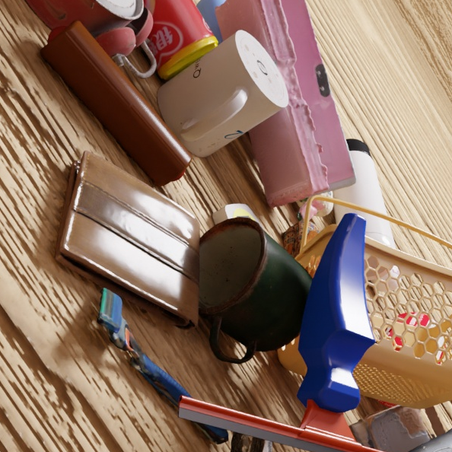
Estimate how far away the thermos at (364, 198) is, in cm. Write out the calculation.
Edge pixels: (353, 138), (381, 244)
Physical size parallel to the image plane ~ 14.8 cm
Size in the image = sqrt((381 - 353)**2 + (244 - 138)**2) = 110 px
Focal length ~ 700 px
Depth = focal length * physical size / size in the image = 700 * 14.8 / 110 = 94.2 cm
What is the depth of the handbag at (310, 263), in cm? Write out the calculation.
Edge pixels: (317, 231), (289, 370)
Physical size parallel to the image plane ~ 14.6 cm
Size in the image = sqrt((317 - 289)**2 + (370 - 231)**2) = 142 px
Depth = focal length * physical size / size in the image = 700 * 14.6 / 142 = 72.0 cm
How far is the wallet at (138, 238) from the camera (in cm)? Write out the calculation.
Edge pixels: (84, 152), (193, 325)
Physical size parallel to the image plane ~ 14.8 cm
Size in the image = sqrt((193 - 84)**2 + (325 - 152)**2) = 204 px
Depth = focal length * physical size / size in the image = 700 * 14.8 / 204 = 50.8 cm
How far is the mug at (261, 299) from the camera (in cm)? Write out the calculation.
Edge pixels: (241, 216), (241, 363)
Physical size parallel to the image plane ~ 11.6 cm
Size in the image = 363 - 216 = 147 px
Depth = focal length * physical size / size in the image = 700 * 11.6 / 147 = 55.2 cm
